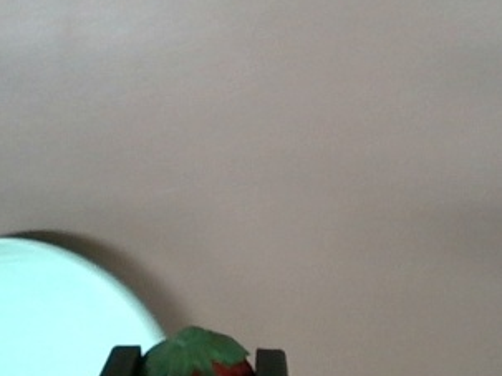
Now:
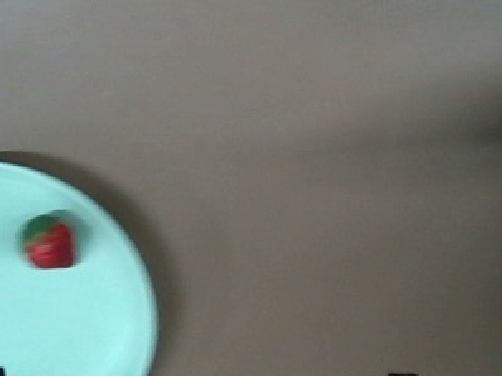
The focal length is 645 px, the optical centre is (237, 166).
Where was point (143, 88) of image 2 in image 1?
[196, 191]
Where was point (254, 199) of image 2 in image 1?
[296, 321]
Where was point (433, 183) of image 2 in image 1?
[494, 336]
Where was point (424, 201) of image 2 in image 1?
[483, 354]
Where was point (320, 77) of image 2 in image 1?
[382, 205]
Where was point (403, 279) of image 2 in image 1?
out of view
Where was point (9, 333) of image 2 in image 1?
out of view
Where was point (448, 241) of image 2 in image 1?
out of view
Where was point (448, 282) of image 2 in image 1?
out of view
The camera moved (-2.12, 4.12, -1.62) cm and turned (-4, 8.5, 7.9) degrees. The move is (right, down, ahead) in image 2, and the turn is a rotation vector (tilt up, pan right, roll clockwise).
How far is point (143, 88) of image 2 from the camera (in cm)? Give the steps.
Same point in image 1: (196, 191)
Lens distortion: small
With the camera's turn undone = (196, 191) rotated by (4, -8.5, -7.9) degrees = (99, 158)
Disparity in y = 158 − 88 = 70 px
Pixels from centre = 158 − 166 = -8 px
Depth = (focal length × move down − pixels from centre × move ahead) / disparity = (645 × 4.12 − (-8) × (-1.62)) / 70 = (2657.4 − 12.96) / 70 = 2644.44 / 70 = 37.8 cm
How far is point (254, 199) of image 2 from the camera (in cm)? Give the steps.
Same point in image 1: (296, 321)
Lens distortion: small
With the camera's turn undone = (296, 321) rotated by (4, -8.5, -7.9) degrees = (218, 271)
Disparity in y = 271 − 199 = 72 px
Pixels from centre = 271 − 166 = 105 px
Depth = (focal length × move down − pixels from centre × move ahead) / disparity = (645 × 4.12 − 105 × (-1.62)) / 72 = (2657.4 − (-170.1)) / 72 = 2827.5 / 72 = 39.3 cm
